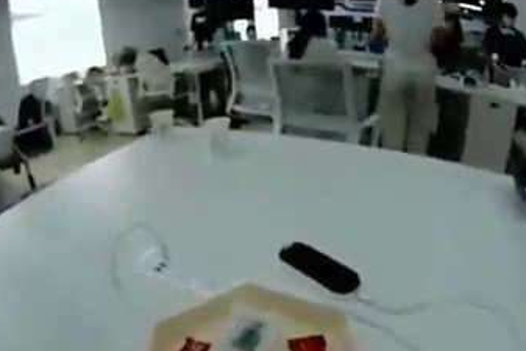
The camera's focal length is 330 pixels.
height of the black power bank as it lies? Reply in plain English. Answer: It stands 0.016 m high.
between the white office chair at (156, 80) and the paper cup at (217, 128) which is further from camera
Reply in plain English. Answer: That would be the white office chair.
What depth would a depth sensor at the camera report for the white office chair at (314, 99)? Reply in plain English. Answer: Roughly 1.566 m.
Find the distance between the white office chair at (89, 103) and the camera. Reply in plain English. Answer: 3.995 m.
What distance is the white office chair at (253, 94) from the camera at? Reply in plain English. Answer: Roughly 2.148 m.
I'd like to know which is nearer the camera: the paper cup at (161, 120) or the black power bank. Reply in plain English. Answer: It looks like the black power bank is nearer.
